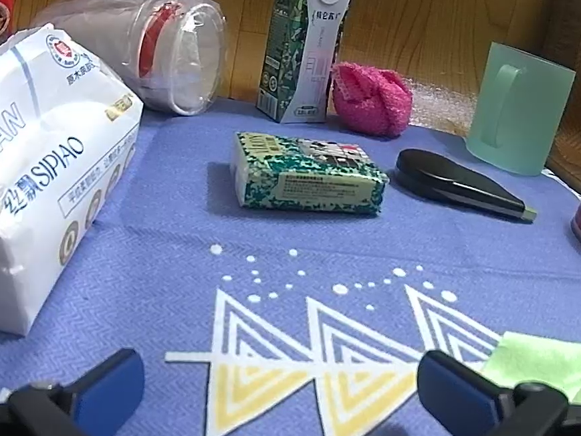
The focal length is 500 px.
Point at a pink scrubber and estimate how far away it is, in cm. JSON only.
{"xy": [372, 97], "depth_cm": 37.6}
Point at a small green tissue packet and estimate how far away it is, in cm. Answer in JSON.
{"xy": [309, 177], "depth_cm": 24.7}
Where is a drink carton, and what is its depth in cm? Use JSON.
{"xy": [305, 43], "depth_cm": 35.7}
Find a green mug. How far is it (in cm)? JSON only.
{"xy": [519, 110], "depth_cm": 36.6}
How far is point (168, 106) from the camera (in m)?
0.34
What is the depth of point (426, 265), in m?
0.24
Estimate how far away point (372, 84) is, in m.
0.37
